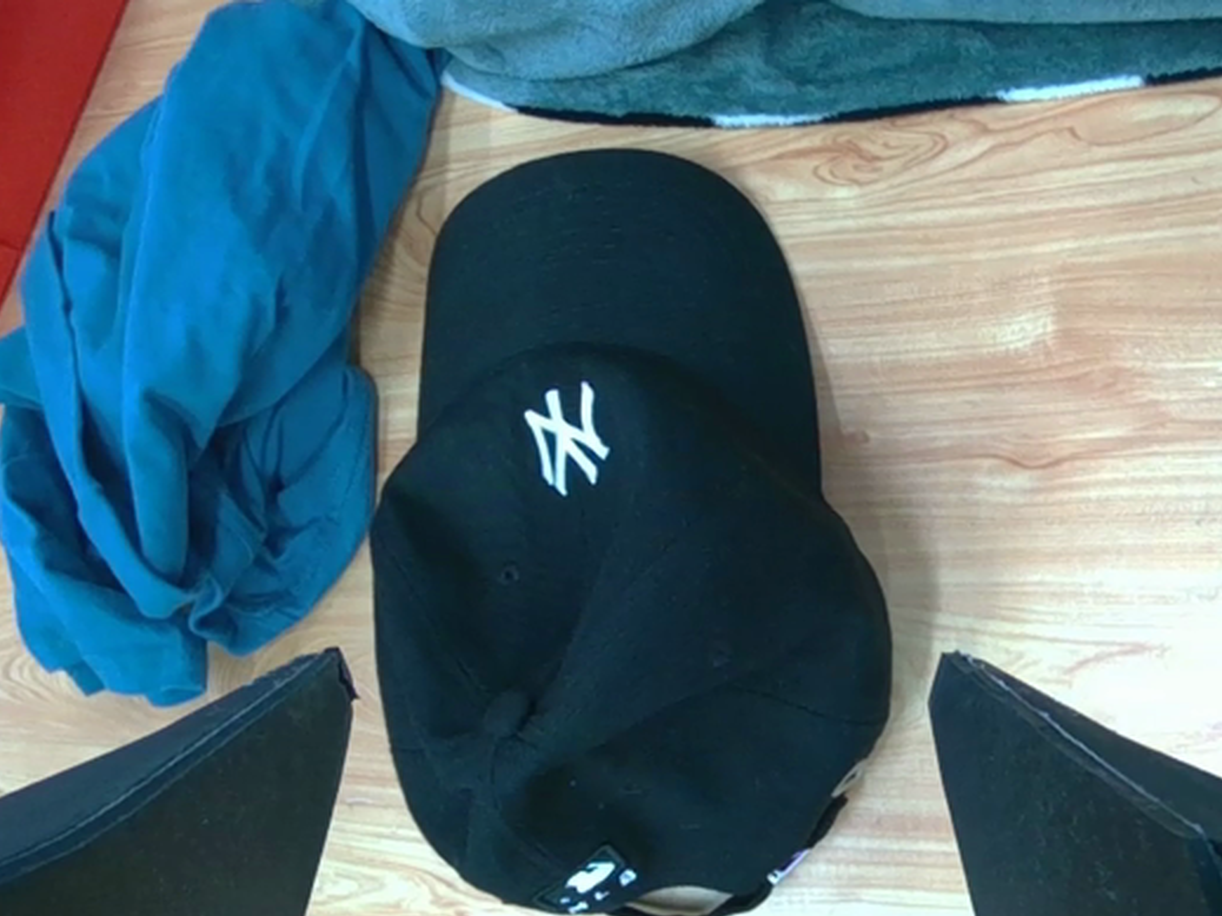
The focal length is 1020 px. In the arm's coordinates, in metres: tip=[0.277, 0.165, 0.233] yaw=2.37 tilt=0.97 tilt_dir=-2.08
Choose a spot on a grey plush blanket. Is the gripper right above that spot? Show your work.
Grey plush blanket: at (599, 60)
Going straight down, the gripper lands at: (843, 637)
Gap right in the picture: about -0.086 m
Gap up in the picture: about 0.205 m
Picture right, in the arm's axes = (cos(yaw), sin(yaw)) = (cos(2.37), sin(2.37)) = (-0.717, 0.697)
Picture up, in the arm's axes = (-sin(yaw), cos(yaw)) = (-0.697, -0.717)
Move = gap right * picture right + gap up * picture up = -0.086 * (-0.717, 0.697) + 0.205 * (-0.697, -0.717) = (-0.081, -0.207) m
Target = tip + move = (0.277, 0.165) + (-0.081, -0.207) = (0.196, -0.042) m
Distance to move = sqrt((-0.081)^2 + (-0.207)^2) = 0.222 m
Lined up (within 0.02 m)? 0.222 >= 0.02, so no
